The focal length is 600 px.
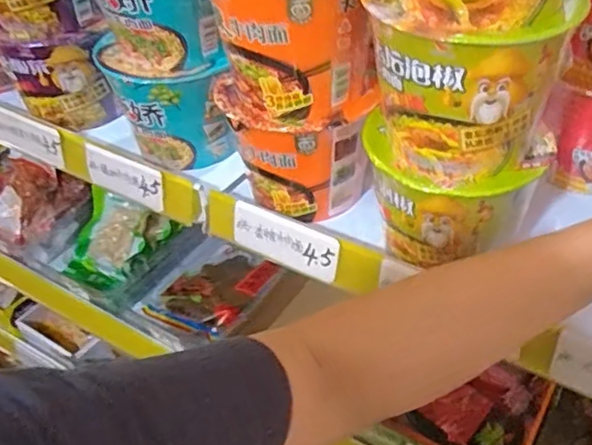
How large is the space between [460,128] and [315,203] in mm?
176

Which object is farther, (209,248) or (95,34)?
(209,248)

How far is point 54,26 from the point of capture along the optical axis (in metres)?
0.572

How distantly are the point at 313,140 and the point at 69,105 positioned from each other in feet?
0.962

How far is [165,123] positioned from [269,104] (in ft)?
0.433

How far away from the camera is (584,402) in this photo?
0.665 metres

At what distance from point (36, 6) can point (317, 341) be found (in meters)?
0.404

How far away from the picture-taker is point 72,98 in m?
0.609

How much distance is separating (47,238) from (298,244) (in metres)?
0.568

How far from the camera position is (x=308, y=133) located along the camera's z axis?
442 millimetres

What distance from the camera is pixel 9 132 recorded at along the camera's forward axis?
0.638 meters

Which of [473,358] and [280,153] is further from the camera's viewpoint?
[280,153]

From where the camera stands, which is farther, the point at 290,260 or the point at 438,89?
the point at 290,260

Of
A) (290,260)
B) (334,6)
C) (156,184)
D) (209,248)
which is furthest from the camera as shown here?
(209,248)

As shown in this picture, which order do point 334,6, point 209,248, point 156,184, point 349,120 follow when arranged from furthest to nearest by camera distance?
point 209,248 > point 156,184 > point 349,120 > point 334,6

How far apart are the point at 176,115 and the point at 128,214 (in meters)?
0.373

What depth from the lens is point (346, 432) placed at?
363mm

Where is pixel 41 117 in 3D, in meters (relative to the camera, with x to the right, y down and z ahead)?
(-0.252, -0.105, 0.627)

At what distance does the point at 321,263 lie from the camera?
482 millimetres

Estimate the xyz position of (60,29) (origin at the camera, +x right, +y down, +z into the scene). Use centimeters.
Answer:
(-21.4, -17.8, 57.3)

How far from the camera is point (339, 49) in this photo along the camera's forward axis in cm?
41.6

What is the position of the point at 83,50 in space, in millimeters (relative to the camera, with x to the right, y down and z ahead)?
(-196, -160, 577)

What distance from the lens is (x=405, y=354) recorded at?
0.341 m
